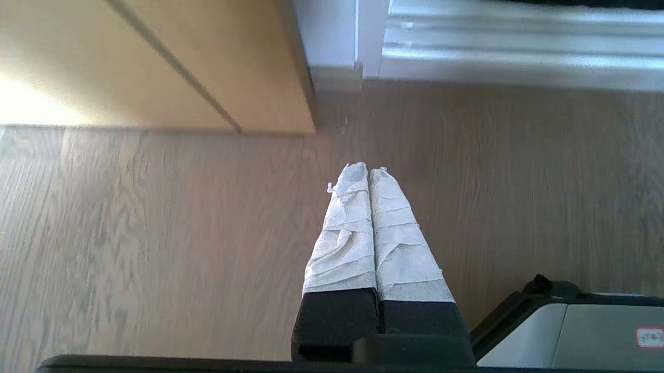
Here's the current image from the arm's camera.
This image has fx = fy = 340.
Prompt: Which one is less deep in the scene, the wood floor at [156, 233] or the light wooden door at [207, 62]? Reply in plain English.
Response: The light wooden door sits closer.

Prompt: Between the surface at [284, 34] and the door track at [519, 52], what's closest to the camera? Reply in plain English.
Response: The surface at [284, 34], I think.

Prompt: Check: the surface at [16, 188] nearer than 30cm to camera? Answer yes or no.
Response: no

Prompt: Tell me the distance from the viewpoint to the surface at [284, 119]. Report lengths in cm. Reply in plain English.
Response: Estimated at 60.7cm.

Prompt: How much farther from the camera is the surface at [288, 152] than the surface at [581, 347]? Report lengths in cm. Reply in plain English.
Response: Looks like 31.1cm.

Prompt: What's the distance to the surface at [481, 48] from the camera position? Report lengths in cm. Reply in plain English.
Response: 63.9cm or so.

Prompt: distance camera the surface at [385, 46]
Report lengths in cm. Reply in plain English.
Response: Roughly 64.8cm.

